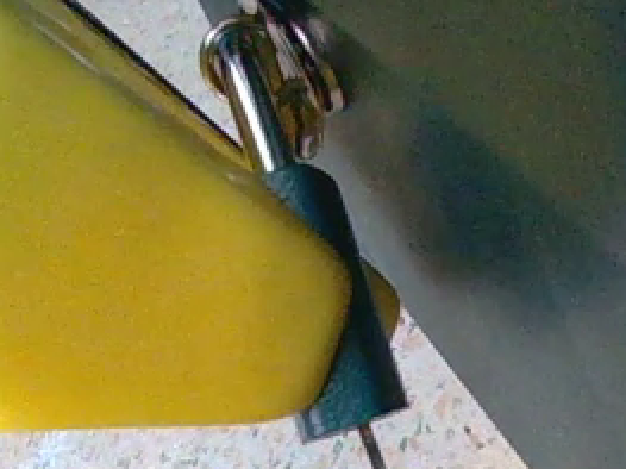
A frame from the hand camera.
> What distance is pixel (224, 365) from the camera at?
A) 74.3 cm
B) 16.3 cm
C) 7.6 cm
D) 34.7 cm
C
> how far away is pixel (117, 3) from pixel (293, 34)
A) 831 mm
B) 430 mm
B
